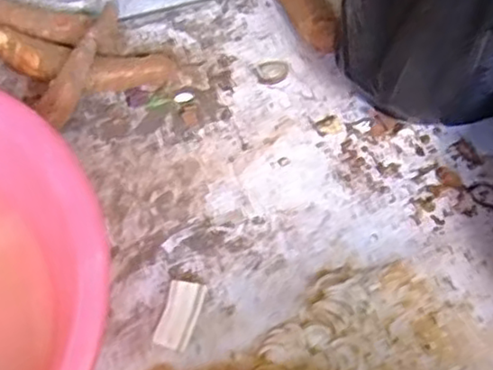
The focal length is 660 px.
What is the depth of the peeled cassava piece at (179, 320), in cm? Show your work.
Endpoints: (190, 281), (167, 350)
Physical size ≈ 6.1 cm
Size in pixels = √((190 − 167)² + (350 − 281)²) = 73 px
Depth = focal length × physical size / size in pixels = 660 × 6.1 / 73 = 55.2 cm
